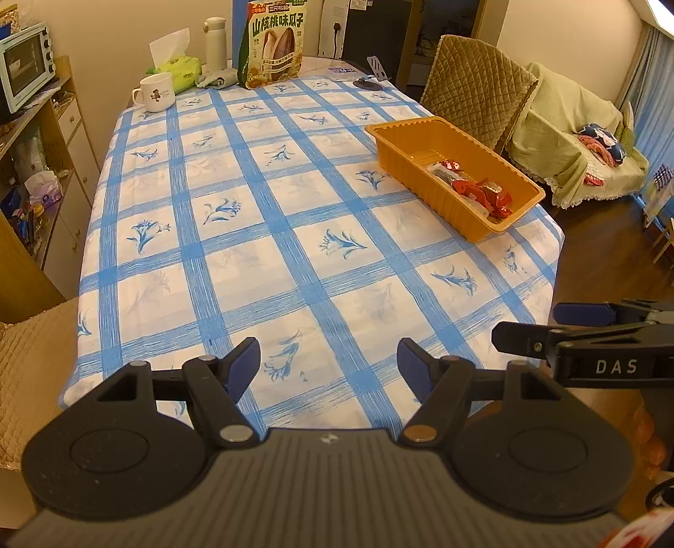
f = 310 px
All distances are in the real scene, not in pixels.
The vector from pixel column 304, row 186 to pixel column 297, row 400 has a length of 31 centimetres.
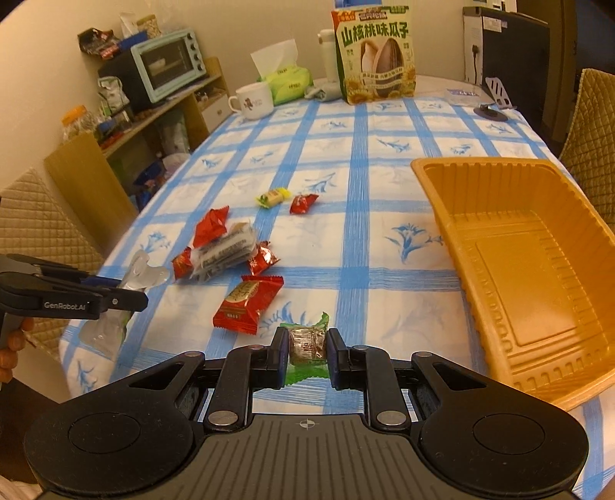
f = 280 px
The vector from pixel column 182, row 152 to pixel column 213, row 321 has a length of 123 centimetres.
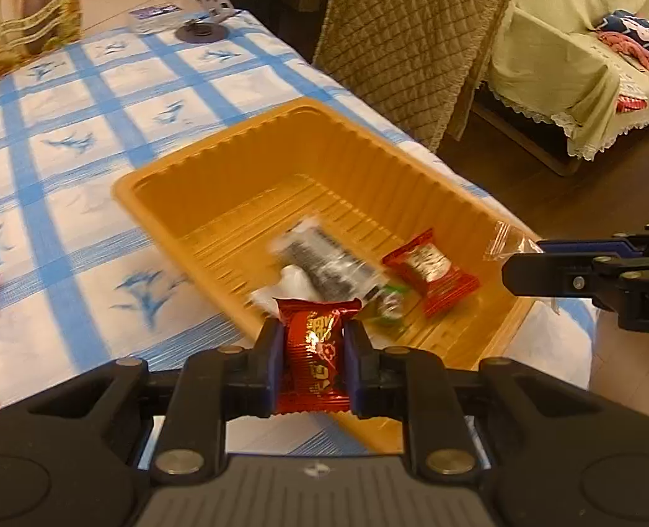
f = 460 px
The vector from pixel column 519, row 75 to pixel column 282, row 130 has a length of 174 centimetres.
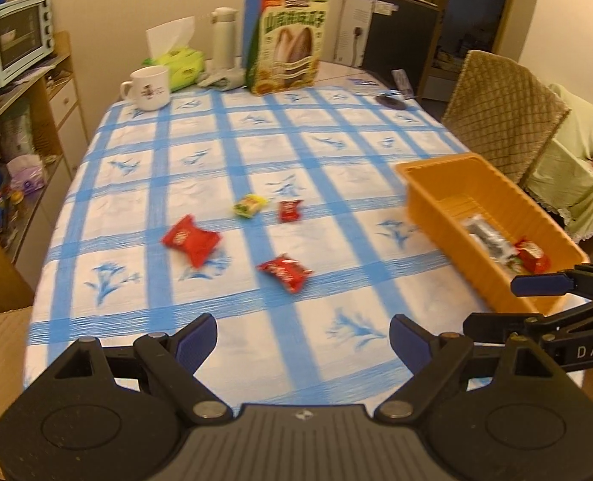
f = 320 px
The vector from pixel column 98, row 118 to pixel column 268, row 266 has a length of 141 centimetres.
